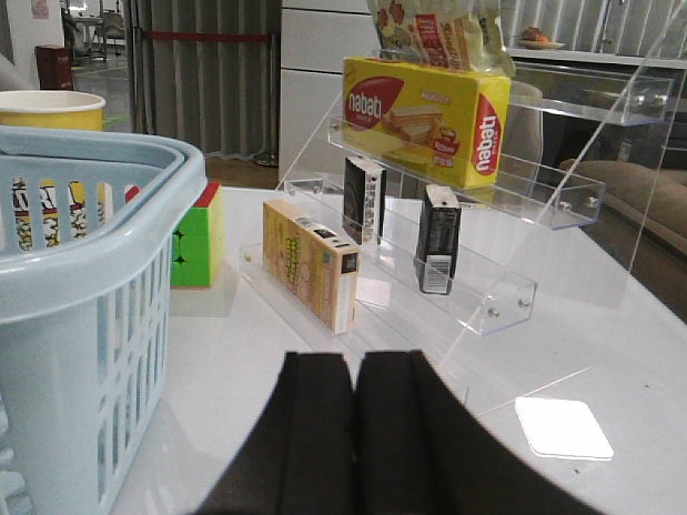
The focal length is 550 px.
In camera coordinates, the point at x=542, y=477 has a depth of 7.6 cm.
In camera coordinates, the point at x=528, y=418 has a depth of 41.9 cm.
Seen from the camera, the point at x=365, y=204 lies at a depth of 49.6 cm.
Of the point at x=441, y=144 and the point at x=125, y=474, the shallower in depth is the point at x=125, y=474.
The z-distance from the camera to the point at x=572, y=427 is 41.3 cm.
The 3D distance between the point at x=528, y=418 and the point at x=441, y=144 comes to 23.1 cm.
